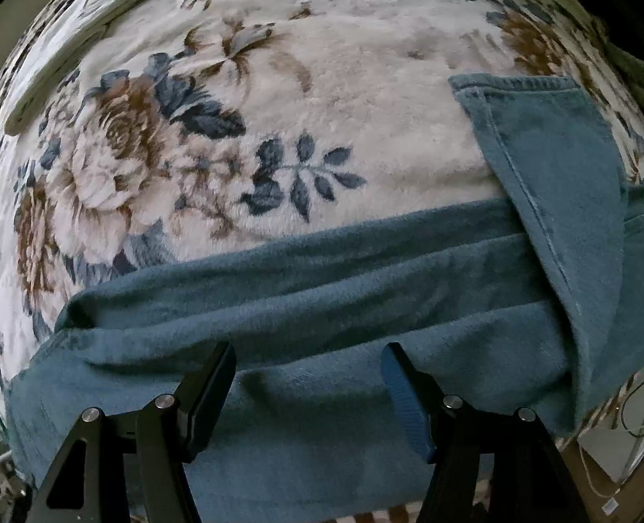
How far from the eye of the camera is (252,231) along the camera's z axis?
18.0cm

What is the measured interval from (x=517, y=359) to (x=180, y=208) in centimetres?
25.4

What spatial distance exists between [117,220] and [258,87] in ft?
0.53

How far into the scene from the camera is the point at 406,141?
171 mm

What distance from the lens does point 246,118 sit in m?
0.18

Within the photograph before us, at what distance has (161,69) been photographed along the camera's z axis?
0.633 feet

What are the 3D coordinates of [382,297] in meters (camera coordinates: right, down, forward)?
(0.035, 0.021, 0.155)

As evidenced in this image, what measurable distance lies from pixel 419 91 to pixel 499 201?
0.324ft

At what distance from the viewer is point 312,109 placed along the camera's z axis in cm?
17.5

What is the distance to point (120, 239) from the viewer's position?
18.9cm

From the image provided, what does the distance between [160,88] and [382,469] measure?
1.180ft

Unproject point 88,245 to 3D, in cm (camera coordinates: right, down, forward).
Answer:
(-22.2, -1.9, 19.2)

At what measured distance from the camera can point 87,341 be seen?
0.538 feet

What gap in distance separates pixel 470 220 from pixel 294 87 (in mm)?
156

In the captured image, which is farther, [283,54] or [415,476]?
[283,54]

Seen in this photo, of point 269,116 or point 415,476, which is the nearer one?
point 415,476

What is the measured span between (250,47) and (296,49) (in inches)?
1.81

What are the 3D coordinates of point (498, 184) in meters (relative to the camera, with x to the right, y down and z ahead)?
(0.128, -0.057, 0.164)

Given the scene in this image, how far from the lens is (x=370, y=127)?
173 millimetres

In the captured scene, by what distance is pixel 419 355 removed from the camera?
13.9 cm
